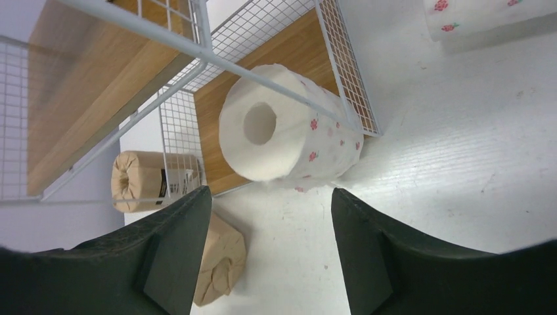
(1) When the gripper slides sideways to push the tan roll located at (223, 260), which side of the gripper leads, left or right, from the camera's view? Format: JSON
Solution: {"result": "left"}
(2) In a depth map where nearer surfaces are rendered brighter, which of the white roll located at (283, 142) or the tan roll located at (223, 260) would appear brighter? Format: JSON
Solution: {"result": "the white roll"}
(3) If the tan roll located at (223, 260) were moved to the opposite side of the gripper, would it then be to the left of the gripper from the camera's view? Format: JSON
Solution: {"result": "no"}
